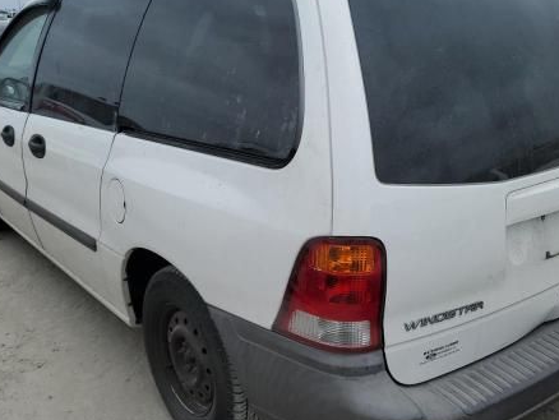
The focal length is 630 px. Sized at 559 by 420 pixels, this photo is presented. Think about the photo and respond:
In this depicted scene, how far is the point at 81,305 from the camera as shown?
3732mm

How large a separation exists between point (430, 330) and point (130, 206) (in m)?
1.20

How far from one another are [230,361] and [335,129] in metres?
0.85

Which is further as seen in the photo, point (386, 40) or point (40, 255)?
point (40, 255)

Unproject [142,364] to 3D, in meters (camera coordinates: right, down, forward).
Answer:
(-0.67, 0.76, 3.10)

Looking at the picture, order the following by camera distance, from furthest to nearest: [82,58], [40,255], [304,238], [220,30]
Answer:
[40,255]
[82,58]
[220,30]
[304,238]

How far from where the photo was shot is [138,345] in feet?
10.8

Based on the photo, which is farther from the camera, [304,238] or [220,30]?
[220,30]

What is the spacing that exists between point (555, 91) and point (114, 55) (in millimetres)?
1716

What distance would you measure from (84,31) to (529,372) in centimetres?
236

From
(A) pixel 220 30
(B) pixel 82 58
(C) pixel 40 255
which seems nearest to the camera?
(A) pixel 220 30

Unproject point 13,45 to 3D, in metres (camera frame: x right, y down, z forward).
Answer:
(-1.65, -1.02, 3.90)

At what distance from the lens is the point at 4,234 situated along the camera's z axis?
16.5 feet

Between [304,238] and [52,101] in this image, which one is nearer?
[304,238]

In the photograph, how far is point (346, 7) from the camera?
1764 mm

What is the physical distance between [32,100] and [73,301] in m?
1.23

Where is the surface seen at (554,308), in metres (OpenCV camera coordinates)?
(0.90, 0.32, 2.10)

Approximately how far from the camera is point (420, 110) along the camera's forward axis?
69.2 inches

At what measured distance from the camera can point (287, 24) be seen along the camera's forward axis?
1866 mm

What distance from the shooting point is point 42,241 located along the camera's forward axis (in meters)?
3.56

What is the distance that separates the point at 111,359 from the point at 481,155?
215 centimetres

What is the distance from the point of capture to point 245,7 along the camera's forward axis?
204 cm

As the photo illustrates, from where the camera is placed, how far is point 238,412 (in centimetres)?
220
